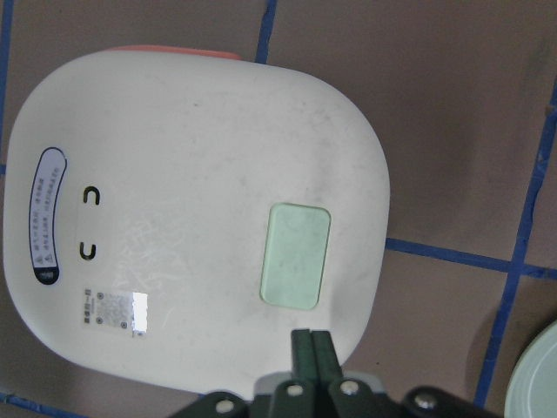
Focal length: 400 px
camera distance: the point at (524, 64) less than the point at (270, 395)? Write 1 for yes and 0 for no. 0
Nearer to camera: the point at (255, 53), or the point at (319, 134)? the point at (319, 134)
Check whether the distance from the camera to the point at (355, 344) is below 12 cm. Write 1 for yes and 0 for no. 0
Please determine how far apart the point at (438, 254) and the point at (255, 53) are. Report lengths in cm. 23.5 cm
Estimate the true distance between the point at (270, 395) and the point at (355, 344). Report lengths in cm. 8.0 cm
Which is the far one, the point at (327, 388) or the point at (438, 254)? the point at (438, 254)
